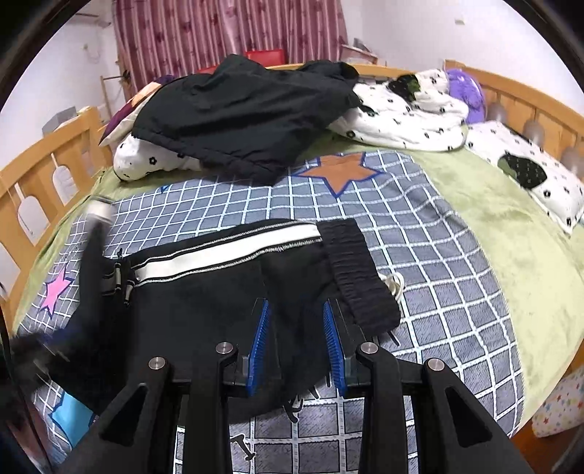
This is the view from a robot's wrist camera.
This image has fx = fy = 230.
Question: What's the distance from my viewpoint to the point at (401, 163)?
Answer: About 0.417 metres.

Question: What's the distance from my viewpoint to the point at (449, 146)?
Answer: About 0.564 metres.

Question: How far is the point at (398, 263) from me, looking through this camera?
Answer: About 0.273 metres.

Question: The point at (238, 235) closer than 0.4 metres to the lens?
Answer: Yes.

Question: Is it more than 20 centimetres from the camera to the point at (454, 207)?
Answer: Yes.

